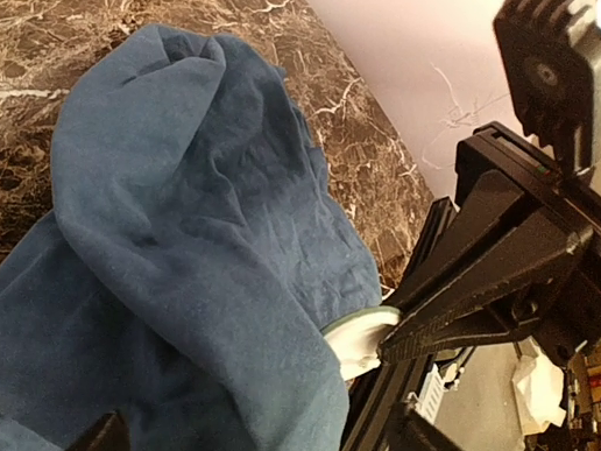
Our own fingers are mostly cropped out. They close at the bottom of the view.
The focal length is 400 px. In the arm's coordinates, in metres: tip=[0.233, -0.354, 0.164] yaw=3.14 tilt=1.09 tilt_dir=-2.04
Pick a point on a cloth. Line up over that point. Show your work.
Cloth: at (158, 283)
Spot straight below the gripper: (130, 428)
Offset right in the picture ≈ 0.001 m
Offset up in the picture ≈ 0.059 m
Picture right, in the arm's axes = (cos(yaw), sin(yaw)) = (cos(3.14), sin(3.14)) = (-1.000, 0.002)
Picture up, in the arm's axes = (-sin(yaw), cos(yaw)) = (-0.002, -1.000)
Move = offset right * picture right + offset up * picture up = 0.001 * (-1.000, 0.002) + 0.059 * (-0.002, -1.000) = (-0.001, -0.059) m
New position = tip + move = (0.233, -0.354) + (-0.001, -0.059) = (0.232, -0.413) m
Length of the move = sqrt((-0.001)^2 + (-0.059)^2) = 0.059 m
Lined up already (within 0.02 m)? 0.059 >= 0.02, so no
